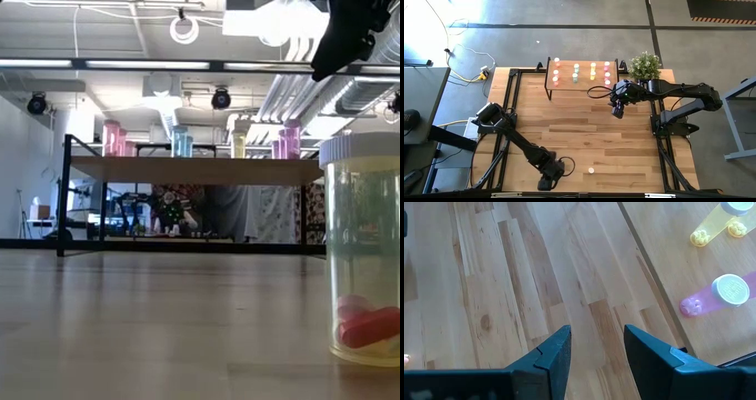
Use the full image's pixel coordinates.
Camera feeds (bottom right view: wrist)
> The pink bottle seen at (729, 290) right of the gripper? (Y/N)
Y
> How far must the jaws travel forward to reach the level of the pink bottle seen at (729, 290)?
Roughly 4 cm ahead of the tips.
